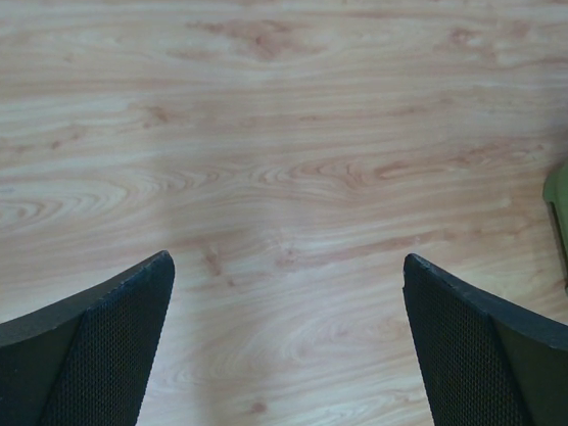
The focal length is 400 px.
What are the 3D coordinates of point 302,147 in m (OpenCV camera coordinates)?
(0.024, -0.082, 0.501)

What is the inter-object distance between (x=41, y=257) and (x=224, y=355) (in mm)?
217

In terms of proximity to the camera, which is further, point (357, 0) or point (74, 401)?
point (357, 0)

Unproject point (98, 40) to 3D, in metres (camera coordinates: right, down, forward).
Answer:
(-0.212, -0.198, 0.454)

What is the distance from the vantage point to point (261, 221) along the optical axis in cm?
47.4

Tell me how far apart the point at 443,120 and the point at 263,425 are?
0.463m

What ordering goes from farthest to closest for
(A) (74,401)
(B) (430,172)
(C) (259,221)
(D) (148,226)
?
(B) (430,172)
(C) (259,221)
(D) (148,226)
(A) (74,401)

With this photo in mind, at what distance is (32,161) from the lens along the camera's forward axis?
1.376 feet

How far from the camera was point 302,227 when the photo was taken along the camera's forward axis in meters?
0.486

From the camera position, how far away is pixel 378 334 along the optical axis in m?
0.493

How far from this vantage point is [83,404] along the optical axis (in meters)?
0.086

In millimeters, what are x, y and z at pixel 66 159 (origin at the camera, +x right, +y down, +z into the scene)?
(-233, -57, 429)

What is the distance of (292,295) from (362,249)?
10.7cm

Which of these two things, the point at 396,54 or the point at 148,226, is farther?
the point at 396,54

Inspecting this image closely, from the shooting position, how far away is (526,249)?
1.866ft

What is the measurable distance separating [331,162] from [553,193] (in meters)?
0.343

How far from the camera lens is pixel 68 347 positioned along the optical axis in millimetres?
80

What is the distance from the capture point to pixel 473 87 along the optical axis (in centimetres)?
58.4

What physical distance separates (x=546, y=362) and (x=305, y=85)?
487 mm

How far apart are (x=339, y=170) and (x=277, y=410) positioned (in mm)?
295

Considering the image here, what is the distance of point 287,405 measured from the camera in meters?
0.453

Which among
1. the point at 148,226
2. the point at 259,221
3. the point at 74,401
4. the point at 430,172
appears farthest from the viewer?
the point at 430,172
